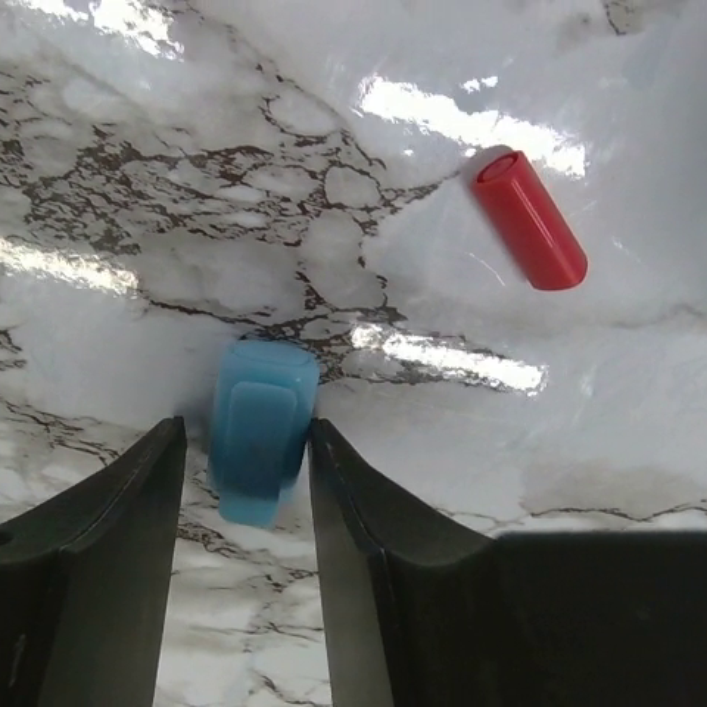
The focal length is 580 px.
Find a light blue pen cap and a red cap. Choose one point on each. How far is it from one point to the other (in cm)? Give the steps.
Light blue pen cap: pixel (268, 379), depth ≈ 13.0 cm
Red cap: pixel (510, 192), depth ≈ 11.9 cm
Difference across the image ≈ 6.4 cm
Depth difference = 13.0 - 11.9 = 1.1 cm
Straight-line distance = √(difference across the image² + depth difference²) = √(6.4² + 1.1²) = 6.5 cm
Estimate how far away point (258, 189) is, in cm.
12.4
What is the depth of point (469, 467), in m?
0.160
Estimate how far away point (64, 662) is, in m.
0.065
